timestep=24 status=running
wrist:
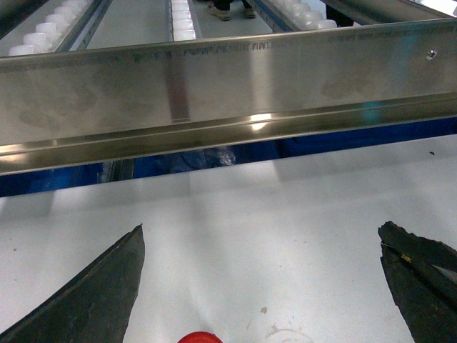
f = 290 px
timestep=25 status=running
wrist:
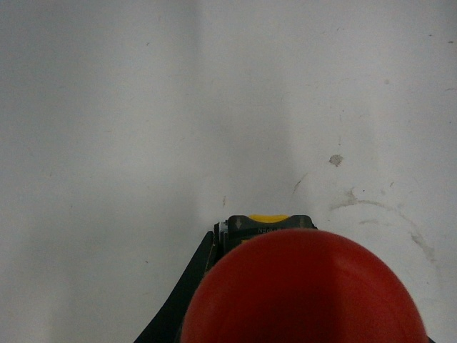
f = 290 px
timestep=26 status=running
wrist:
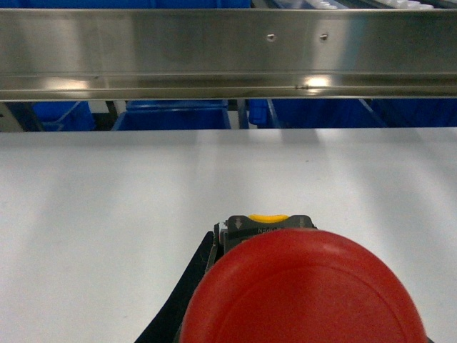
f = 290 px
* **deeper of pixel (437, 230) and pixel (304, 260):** Pixel (437, 230).
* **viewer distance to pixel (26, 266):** 30.0 centimetres.
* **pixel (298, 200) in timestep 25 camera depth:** 11.7 centimetres.
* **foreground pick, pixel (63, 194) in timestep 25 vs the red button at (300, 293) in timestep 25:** The red button at (300, 293) in timestep 25.
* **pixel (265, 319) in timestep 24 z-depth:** 25.5 centimetres.
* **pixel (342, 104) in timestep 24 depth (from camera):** 26.9 centimetres.
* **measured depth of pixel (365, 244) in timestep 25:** 11.1 centimetres.
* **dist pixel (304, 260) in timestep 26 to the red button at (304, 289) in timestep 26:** 0.6 centimetres.
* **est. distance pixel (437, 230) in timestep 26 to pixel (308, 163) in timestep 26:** 17.2 centimetres.
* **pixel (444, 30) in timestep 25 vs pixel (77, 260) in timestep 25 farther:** Pixel (444, 30) in timestep 25.
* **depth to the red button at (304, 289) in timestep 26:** 6.3 centimetres.
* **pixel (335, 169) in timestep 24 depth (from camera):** 36.2 centimetres.
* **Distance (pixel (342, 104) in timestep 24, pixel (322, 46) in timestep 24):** 6.8 centimetres.
